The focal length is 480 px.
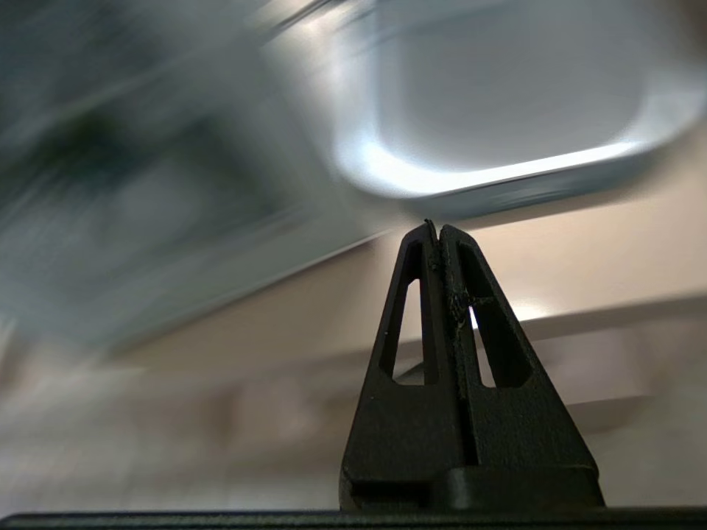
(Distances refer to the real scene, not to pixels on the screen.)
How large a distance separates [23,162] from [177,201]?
0.356ft

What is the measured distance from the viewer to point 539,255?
47.5 centimetres

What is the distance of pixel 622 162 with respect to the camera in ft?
1.479

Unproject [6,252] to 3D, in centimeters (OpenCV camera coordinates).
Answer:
(-29.7, -1.0, 44.2)

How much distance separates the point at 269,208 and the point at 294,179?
0.041 metres

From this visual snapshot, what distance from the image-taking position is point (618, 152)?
0.450 m

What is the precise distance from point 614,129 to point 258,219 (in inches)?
15.69

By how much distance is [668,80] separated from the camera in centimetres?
51.7

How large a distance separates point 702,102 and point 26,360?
2.769 ft

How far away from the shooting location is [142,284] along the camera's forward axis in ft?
1.685

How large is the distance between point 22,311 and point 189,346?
0.523ft

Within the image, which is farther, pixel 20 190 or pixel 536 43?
pixel 536 43

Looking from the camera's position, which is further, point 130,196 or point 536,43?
point 536,43

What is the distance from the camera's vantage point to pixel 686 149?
0.472m

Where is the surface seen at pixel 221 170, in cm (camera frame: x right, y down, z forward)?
(-10.9, -7.9, 41.4)

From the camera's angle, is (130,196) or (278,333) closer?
(130,196)

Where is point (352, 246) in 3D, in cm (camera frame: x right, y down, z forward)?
(0.0, -2.0, 53.5)

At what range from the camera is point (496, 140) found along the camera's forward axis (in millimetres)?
552

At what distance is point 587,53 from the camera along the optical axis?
574mm

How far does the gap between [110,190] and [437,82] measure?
0.418 m

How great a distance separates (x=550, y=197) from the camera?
18.96 inches
